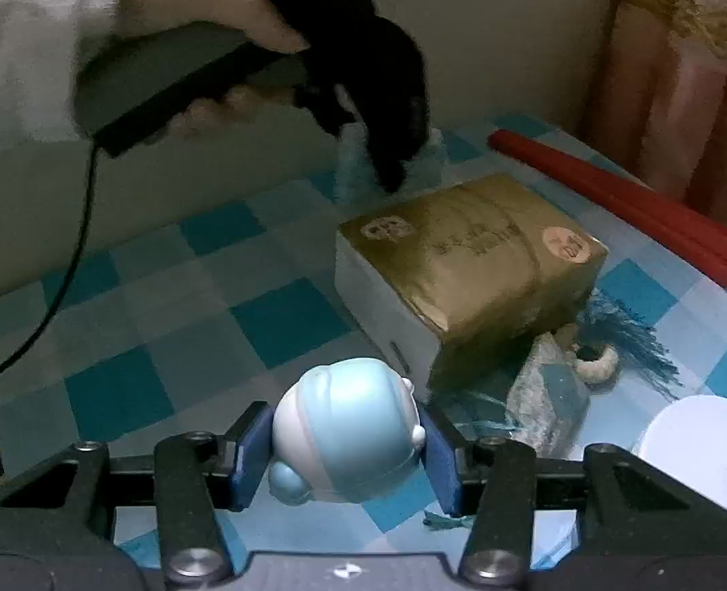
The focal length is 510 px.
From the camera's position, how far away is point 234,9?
0.175 metres

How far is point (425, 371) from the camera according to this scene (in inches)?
9.49

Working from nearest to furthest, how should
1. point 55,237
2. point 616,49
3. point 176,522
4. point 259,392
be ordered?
point 176,522, point 259,392, point 55,237, point 616,49

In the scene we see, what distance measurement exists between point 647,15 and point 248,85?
514 mm

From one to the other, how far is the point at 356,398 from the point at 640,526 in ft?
0.255

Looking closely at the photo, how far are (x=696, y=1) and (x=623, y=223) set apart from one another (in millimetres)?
244

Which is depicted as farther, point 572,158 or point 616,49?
point 616,49

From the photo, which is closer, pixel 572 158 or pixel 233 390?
pixel 233 390

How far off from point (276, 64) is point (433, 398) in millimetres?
180

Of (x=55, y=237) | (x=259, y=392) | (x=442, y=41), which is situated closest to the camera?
(x=259, y=392)

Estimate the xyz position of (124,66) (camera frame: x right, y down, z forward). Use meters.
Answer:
(-0.096, -0.093, 0.172)

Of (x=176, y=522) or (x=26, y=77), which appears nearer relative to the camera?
(x=176, y=522)

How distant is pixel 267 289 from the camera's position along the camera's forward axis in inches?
12.42

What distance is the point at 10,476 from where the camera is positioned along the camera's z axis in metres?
0.208

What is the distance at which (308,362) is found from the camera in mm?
278

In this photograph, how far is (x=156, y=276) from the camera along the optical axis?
12.57 inches

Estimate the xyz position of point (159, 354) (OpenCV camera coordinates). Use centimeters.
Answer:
(-11.8, 3.4, 27.4)

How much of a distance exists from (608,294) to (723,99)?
13.38 inches

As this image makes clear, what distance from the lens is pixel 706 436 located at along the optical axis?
0.171 metres

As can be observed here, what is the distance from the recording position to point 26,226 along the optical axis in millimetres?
287

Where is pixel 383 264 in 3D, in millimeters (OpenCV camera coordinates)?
(10, -15, 249)

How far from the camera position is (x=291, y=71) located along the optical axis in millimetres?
221

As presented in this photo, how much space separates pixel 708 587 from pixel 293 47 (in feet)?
0.715
